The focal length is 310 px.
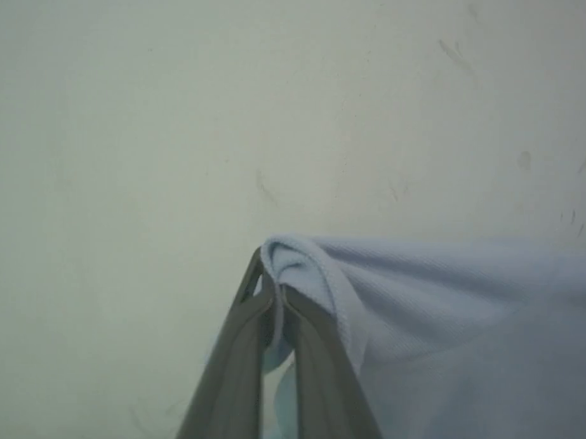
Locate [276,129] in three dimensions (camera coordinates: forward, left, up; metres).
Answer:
(0.217, 0.012, 0.062)

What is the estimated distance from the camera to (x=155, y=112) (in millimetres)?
205

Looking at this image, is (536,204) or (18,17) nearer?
(18,17)

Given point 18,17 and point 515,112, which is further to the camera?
point 515,112

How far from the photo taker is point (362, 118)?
219 mm

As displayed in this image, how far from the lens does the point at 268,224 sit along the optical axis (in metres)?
0.251

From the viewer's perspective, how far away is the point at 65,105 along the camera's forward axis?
7.76 inches

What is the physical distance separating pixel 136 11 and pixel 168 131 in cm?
7.4

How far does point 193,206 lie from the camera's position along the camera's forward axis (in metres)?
0.242

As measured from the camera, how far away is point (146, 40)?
0.645 feet

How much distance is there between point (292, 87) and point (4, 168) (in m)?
0.216

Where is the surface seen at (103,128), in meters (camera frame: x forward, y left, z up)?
(0.206, 0.128, 0.061)

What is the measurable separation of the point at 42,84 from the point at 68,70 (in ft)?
0.066

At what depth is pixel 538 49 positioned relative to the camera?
24.1cm

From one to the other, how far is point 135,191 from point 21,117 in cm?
8.5

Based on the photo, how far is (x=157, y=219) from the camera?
25.3 centimetres
